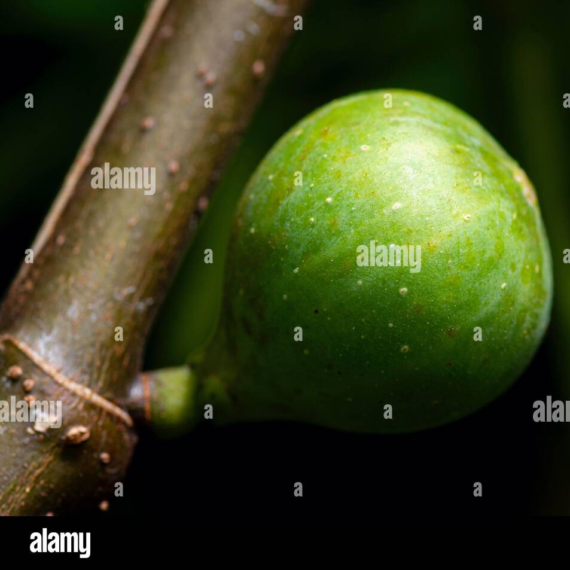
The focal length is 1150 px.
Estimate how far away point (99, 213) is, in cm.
11.7
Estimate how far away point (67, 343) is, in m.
0.112
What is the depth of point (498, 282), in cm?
10.9
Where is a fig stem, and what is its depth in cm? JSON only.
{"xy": [165, 401], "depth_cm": 11.5}
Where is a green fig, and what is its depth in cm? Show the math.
Pixel: (380, 274)
Opposite edges: (233, 420), (500, 149)
Apparent size = sqrt((500 - 233)^2 + (420 - 149)^2) = 380 px
Actual size: about 3.6 cm
Depth = focal length * actual size / apparent size = 1150 * 3.6 / 380 = 10.9 cm
